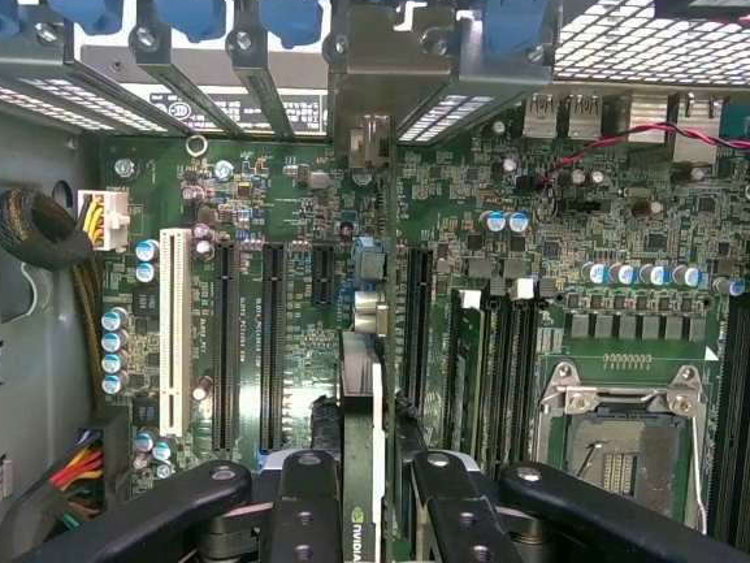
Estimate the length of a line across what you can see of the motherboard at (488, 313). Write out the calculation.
True size ≈ 27.3 cm
Edge pixels: (104, 292), (725, 327)
Apparent size = √((725 − 104)² + (327 − 292)²) = 622 px
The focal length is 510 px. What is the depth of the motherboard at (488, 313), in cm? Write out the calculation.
Distance = focal length × true size / apparent size = 510 × 27.3 / 622 = 22.4 cm
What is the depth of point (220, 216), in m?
0.217
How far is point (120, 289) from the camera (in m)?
0.218
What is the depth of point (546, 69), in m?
0.107
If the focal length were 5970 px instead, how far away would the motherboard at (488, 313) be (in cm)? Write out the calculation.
Distance = focal length × true size / apparent size = 5970 × 27.3 / 622 = 262.0 cm
